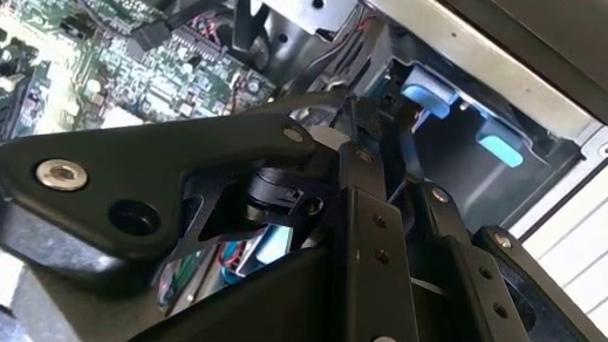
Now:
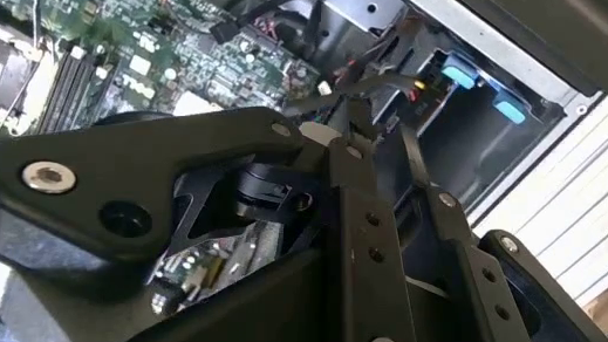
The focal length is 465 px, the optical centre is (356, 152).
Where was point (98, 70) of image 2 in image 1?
[2, 81]
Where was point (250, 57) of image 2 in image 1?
[188, 67]
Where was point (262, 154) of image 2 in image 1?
on the gripper
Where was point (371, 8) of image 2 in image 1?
[318, 3]
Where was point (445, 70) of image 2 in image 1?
[407, 91]
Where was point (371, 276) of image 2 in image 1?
on the gripper
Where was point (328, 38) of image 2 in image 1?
[287, 44]
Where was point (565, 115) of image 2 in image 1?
[583, 157]
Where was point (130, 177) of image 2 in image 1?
on the gripper
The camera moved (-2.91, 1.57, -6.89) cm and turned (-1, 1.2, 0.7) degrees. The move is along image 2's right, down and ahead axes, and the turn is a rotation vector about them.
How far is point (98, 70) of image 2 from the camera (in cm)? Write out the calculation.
In image 1: (2, 81)
Lens distortion: small
Corrected for the turn = (2, 81) rotated by (1, -1.2, -0.7) degrees = (-16, 76)
Shift in x = -16 − 98 = -114 px
Pixels from centre = -16 − 356 = -372 px
Depth = (focal length × move right − pixels from centre × move ahead) ÷ shift = (465 × (-2.91) − (-372) × (-6.89)) ÷ (-114) = (-1353.15 − 2563.08) ÷ (-114) = -3916.23 ÷ (-114) = 34.4 cm
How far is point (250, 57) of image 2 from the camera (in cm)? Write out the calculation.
In image 1: (188, 67)
Lens distortion: small
Corrected for the turn = (188, 67) rotated by (1, -1.2, -0.7) degrees = (175, 60)
Shift in x = 175 − 250 = -75 px
Pixels from centre = 175 − 356 = -181 px
Depth = (focal length × move right − pixels from centre × move ahead) ÷ shift = (465 × (-2.91) − (-181) × (-6.89)) ÷ (-75) = (-1353.15 − 1247.09) ÷ (-75) = -2600.24 ÷ (-75) = 34.7 cm
